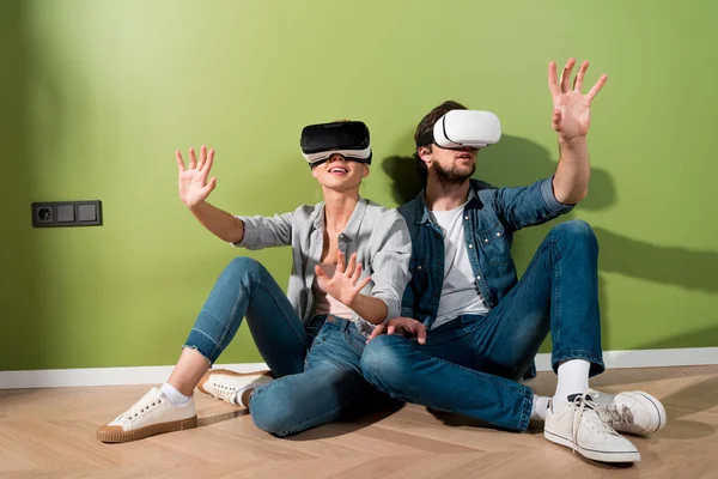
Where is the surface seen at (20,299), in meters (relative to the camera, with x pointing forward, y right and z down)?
(2.36, -1.19, 0.21)

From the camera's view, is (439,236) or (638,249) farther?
(638,249)

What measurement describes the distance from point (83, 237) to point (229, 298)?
900 millimetres

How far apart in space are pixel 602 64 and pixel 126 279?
186 cm

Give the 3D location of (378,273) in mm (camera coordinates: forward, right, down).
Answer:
(1786, 53, 91)

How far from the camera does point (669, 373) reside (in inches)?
91.5

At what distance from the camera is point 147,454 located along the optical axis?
1580mm

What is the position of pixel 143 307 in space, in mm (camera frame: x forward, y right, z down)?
(2363, -765, 240)

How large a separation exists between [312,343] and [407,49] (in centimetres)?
110

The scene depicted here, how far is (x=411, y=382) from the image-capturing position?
5.39 feet

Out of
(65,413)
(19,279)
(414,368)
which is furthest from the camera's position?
(19,279)

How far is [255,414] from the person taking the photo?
170 cm

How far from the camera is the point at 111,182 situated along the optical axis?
2.34 meters

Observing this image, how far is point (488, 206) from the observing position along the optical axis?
206 centimetres

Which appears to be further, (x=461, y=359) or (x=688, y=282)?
(x=688, y=282)

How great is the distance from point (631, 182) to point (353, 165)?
111cm

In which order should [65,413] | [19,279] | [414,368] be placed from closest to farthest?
[414,368] → [65,413] → [19,279]

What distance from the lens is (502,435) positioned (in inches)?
65.4

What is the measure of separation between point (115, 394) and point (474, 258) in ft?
4.17

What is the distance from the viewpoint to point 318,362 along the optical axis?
181 centimetres

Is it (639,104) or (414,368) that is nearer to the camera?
(414,368)

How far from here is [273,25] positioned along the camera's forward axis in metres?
2.33

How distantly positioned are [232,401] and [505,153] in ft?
4.12
